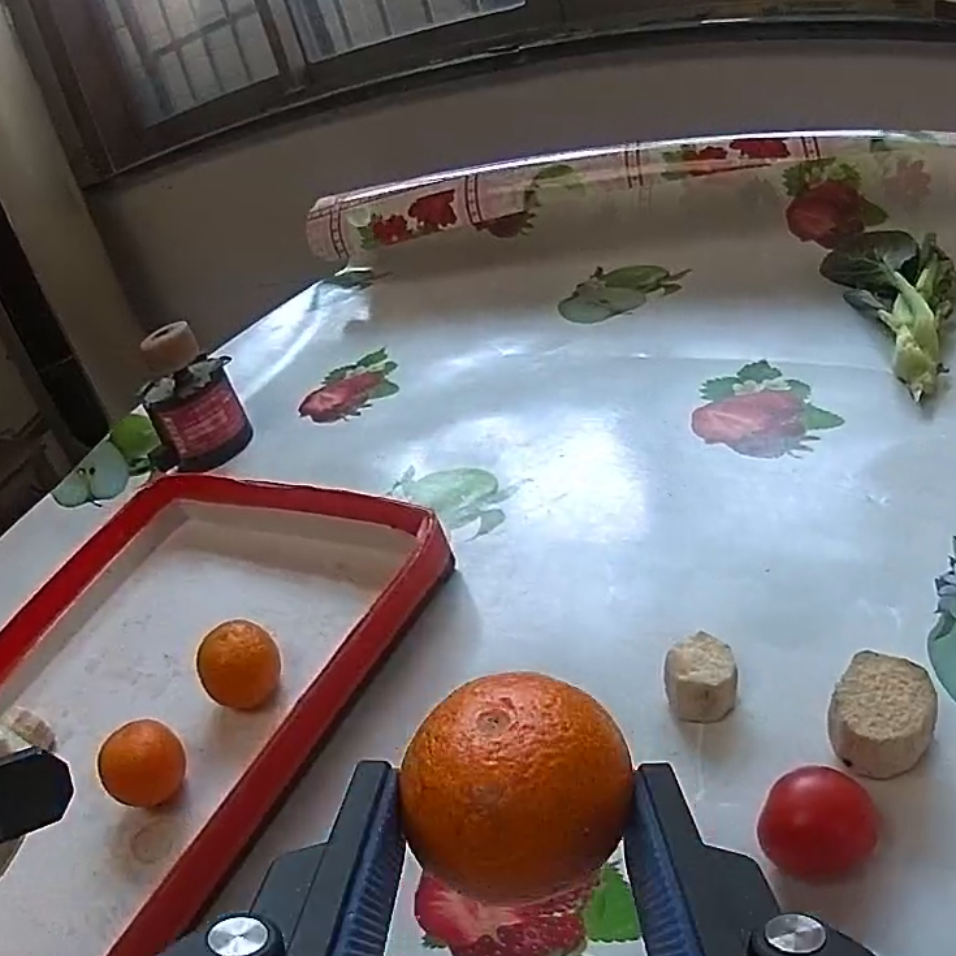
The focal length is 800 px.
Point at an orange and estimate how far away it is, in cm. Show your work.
Pixel: (520, 771)
Edges: (399, 787), (631, 787)
Size in the image = 631 - 399 = 232 px
Real size ~ 3.4 cm
Depth = focal length * real size / size in the image = 800 * 3.4 / 232 = 11.7 cm
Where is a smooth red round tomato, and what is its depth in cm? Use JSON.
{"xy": [816, 823], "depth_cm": 19.6}
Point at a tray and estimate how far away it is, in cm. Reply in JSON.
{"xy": [325, 566], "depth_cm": 36.7}
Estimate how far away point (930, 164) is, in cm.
45.7
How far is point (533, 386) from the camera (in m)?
0.45
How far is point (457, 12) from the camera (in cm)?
136.5
